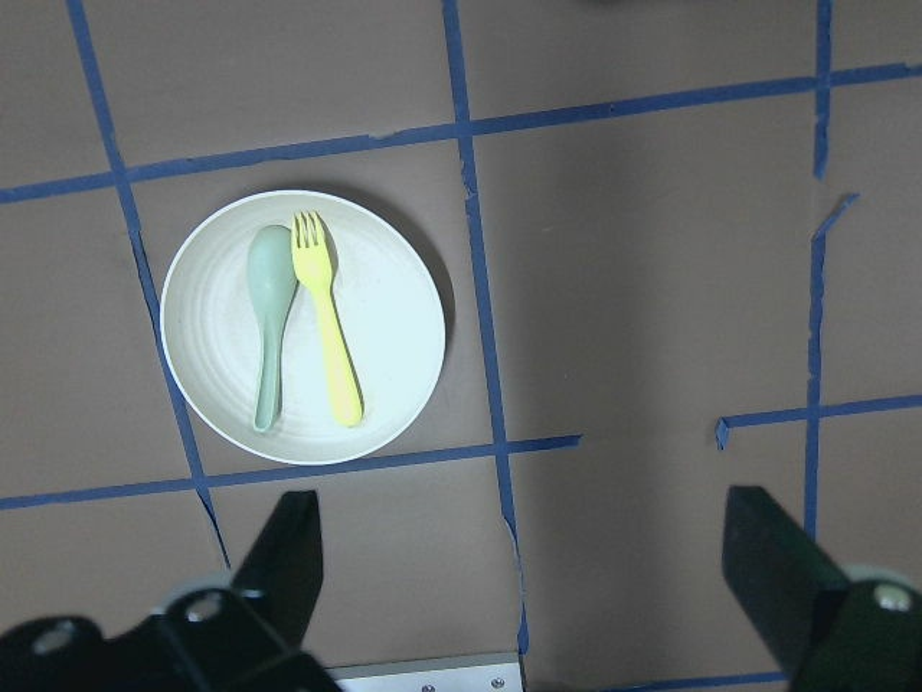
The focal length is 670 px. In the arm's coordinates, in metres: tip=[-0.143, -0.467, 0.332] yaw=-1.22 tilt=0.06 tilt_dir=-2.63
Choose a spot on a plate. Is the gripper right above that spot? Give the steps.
Plate: pixel (385, 296)
Going straight down, the gripper lands at: (494, 274)
Gap right in the image ≈ -0.079 m
Gap up in the image ≈ -0.014 m
Image right, in the arm's axes = (cos(yaw), sin(yaw)) = (cos(-1.22), sin(-1.22)) = (0.344, -0.939)
Image up, in the arm's axes = (-sin(yaw), cos(yaw)) = (0.939, 0.344)
Move = gap right · image right + gap up · image up = -0.079 · (0.344, -0.939) + (-0.014) · (0.939, 0.344) = (-0.040, 0.069) m
Target = tip + move = (-0.143, -0.467) + (-0.040, 0.069) = (-0.183, -0.398) m
Length of the move = √((-0.040)² + 0.069²) = 0.080 m
Lined up (within 0.02 m)? 0.080 ≥ 0.02, so no
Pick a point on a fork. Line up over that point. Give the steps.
Fork: pixel (309, 237)
Going straight down, the gripper lands at: (494, 274)
Gap right in the image ≈ -0.126 m
Gap up in the image ≈ 0.030 m
Image right, in the arm's axes = (cos(yaw), sin(yaw)) = (cos(-1.22), sin(-1.22)) = (0.344, -0.939)
Image up, in the arm's axes = (-sin(yaw), cos(yaw)) = (0.939, 0.344)
Move = gap right · image right + gap up · image up = -0.126 · (0.344, -0.939) + 0.030 · (0.939, 0.344) = (-0.015, 0.129) m
Target = tip + move = (-0.143, -0.467) + (-0.015, 0.129) = (-0.158, -0.338) m
Length of the move = √((-0.015)² + 0.129²) = 0.130 m
Lined up before moving (within 0.02 m)? 0.130 ≥ 0.02, so no
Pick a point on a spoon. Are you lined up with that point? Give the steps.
Spoon: pixel (270, 273)
Going straight down, the gripper lands at: (494, 274)
Gap right in the image ≈ -0.154 m
Gap up in the image ≈ 0.007 m
Image right, in the arm's axes = (cos(yaw), sin(yaw)) = (cos(-1.22), sin(-1.22)) = (0.344, -0.939)
Image up, in the arm's axes = (-sin(yaw), cos(yaw)) = (0.939, 0.344)
Move = gap right · image right + gap up · image up = -0.154 · (0.344, -0.939) + 0.007 · (0.939, 0.344) = (-0.046, 0.147) m
Target = tip + move = (-0.143, -0.467) + (-0.046, 0.147) = (-0.189, -0.320) m
Length of the move = √((-0.046)² + 0.147²) = 0.154 m
Lined up (within 0.02 m)? 0.154 ≥ 0.02, so no
